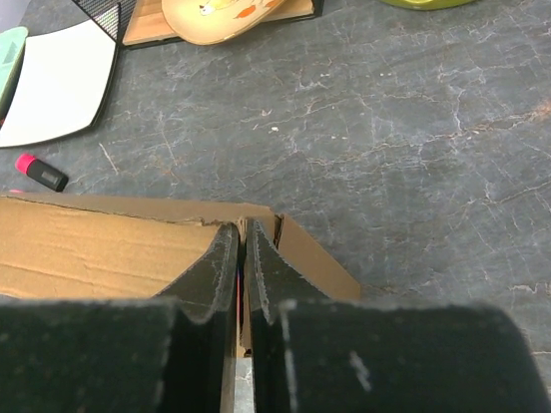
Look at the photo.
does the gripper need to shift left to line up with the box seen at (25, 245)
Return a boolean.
True
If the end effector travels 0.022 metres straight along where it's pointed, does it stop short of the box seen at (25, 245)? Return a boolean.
True
